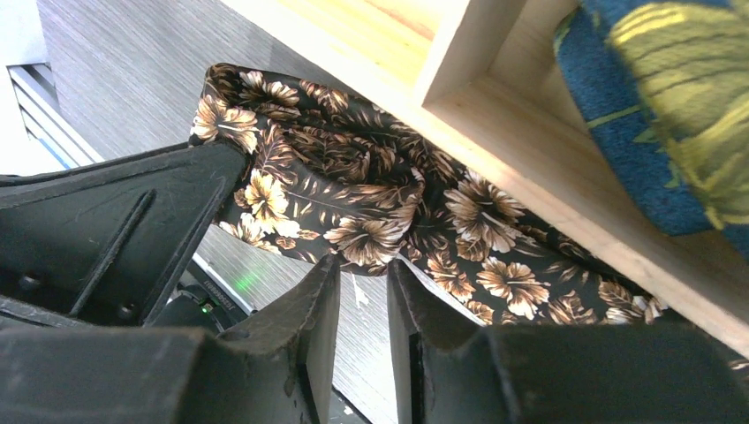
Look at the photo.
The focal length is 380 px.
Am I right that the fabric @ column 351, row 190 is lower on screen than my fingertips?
no
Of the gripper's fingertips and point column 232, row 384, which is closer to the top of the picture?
the gripper's fingertips
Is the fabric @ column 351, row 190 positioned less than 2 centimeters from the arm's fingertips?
no
